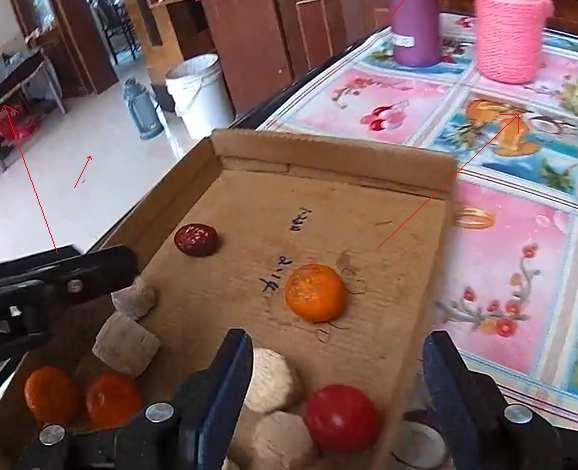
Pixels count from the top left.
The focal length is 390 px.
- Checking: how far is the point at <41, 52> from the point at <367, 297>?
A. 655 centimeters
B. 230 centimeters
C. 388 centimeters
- C. 388 centimeters
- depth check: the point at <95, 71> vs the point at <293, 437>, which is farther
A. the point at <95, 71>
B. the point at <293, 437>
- A. the point at <95, 71>
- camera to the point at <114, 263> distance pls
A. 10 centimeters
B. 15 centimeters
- B. 15 centimeters
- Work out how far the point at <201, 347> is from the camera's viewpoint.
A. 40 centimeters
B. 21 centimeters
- B. 21 centimeters
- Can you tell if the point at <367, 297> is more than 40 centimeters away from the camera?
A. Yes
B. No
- B. No
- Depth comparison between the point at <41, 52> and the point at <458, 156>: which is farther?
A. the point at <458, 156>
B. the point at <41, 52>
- B. the point at <41, 52>
